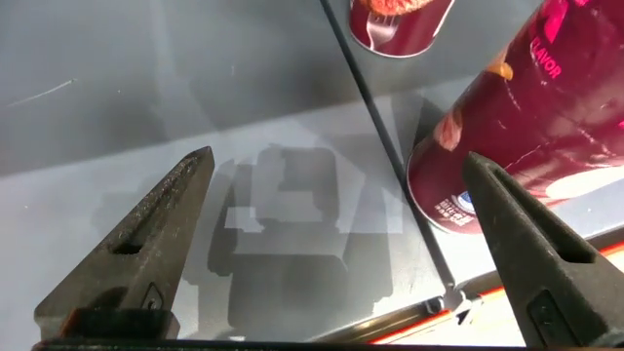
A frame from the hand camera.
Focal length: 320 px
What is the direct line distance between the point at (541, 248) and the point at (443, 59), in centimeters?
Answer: About 18 cm, straight-line.
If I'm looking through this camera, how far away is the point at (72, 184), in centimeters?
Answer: Maybe 18 cm.
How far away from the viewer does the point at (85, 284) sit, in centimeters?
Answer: 7 cm, roughly.
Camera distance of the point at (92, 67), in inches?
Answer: 8 in.
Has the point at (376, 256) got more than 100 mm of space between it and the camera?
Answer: Yes
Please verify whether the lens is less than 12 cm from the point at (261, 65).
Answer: No
